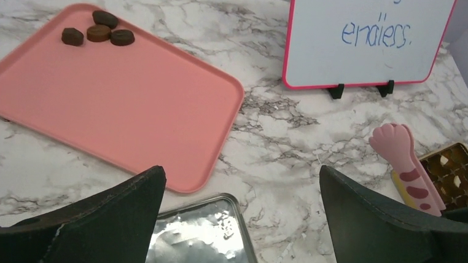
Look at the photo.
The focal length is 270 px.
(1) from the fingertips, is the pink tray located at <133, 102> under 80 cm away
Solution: yes
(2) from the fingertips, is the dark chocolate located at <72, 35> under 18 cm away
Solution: no
